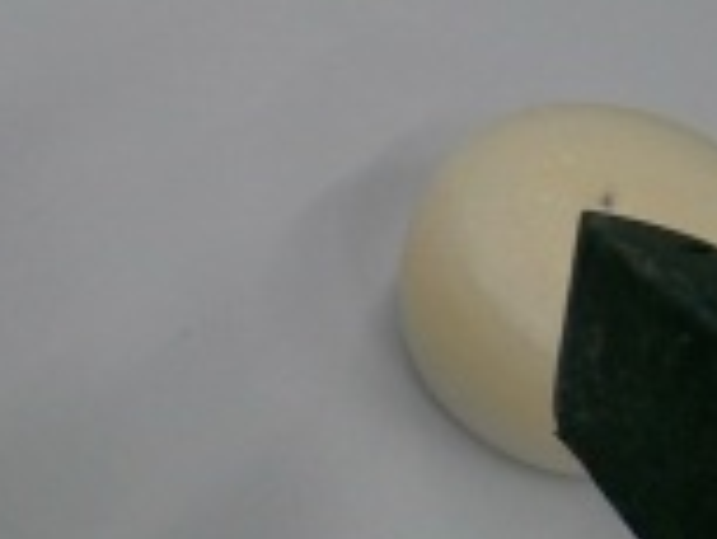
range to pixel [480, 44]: 258 mm
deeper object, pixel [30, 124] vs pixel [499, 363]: pixel [30, 124]
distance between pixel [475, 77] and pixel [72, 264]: 108 mm
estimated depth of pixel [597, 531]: 193 mm
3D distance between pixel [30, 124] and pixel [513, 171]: 104 mm
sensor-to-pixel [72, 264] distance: 200 mm
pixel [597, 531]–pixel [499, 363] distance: 39 mm
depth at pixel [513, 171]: 191 mm
